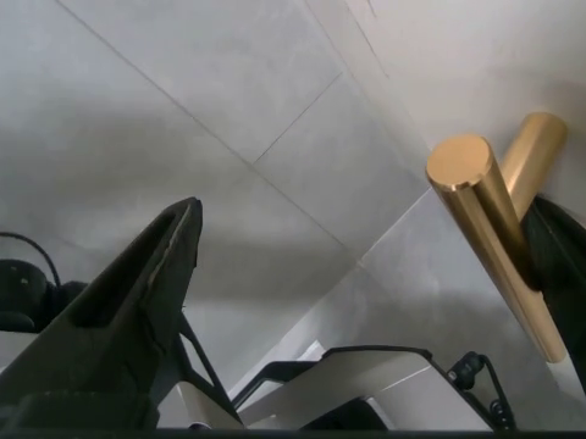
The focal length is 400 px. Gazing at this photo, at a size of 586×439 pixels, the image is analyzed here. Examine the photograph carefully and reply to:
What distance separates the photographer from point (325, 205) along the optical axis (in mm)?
803

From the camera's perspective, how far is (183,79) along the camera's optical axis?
592 mm

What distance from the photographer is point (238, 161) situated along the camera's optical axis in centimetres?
68.8

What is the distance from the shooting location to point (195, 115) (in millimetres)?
623

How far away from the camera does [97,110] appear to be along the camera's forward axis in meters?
0.577

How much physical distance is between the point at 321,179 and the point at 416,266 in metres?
0.290

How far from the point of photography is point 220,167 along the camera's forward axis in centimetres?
68.1

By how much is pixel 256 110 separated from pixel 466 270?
0.514 m

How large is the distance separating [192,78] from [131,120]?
0.347 ft

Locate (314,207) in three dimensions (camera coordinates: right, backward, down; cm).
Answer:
(4.3, -79.9, -2.3)

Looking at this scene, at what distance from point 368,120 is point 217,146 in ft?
0.941

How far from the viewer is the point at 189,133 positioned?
0.635 meters

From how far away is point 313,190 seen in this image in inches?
30.64

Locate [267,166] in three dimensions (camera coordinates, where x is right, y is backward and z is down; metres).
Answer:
(-0.043, -0.716, -0.094)

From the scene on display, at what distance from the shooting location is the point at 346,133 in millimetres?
745

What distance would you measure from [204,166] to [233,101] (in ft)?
0.380

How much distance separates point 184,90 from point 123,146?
122 mm

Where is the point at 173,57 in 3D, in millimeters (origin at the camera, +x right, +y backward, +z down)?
(-165, -573, -226)
